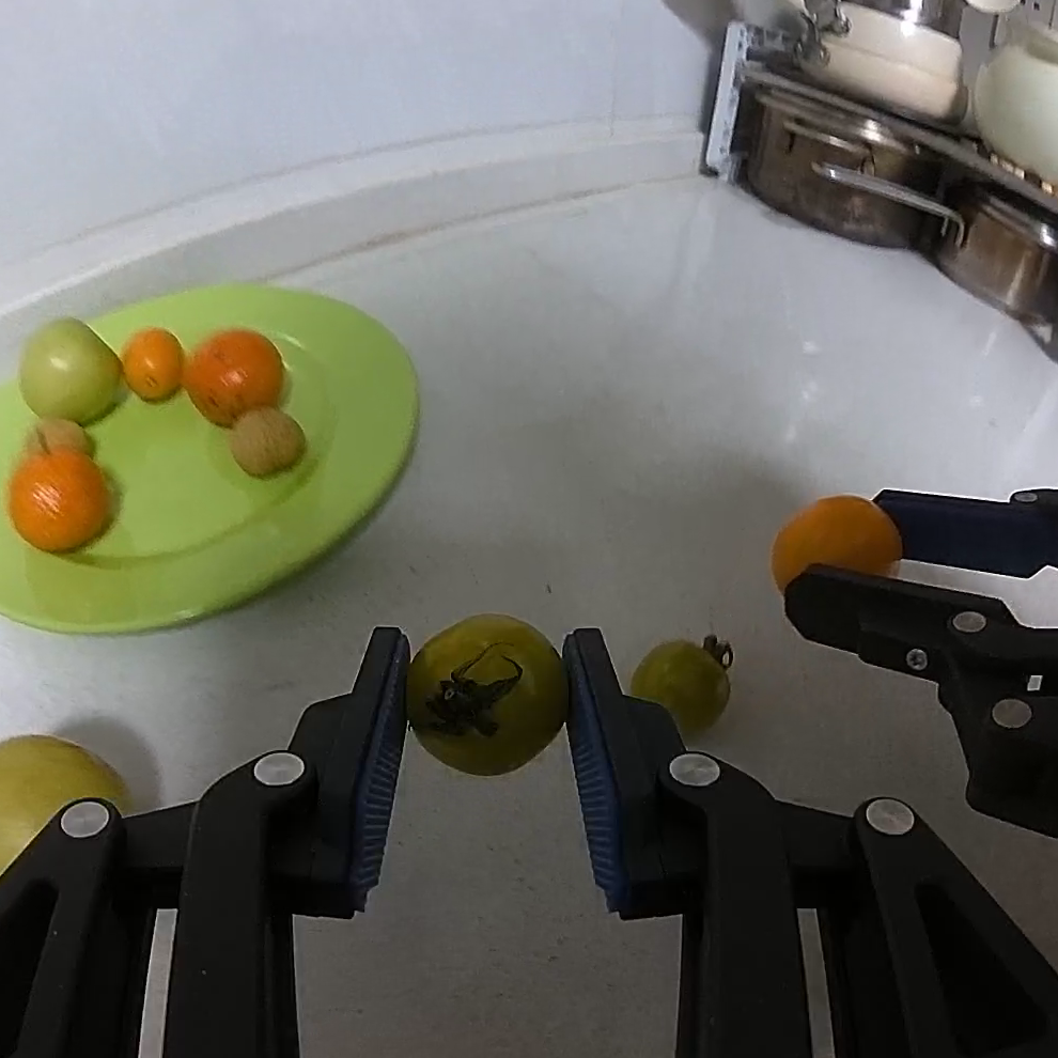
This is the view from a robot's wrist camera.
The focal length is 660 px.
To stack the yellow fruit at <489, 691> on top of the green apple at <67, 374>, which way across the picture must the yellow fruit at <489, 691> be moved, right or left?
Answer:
left
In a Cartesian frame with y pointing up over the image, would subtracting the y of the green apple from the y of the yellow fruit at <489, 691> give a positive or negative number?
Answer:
negative
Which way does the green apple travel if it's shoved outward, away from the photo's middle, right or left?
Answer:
left
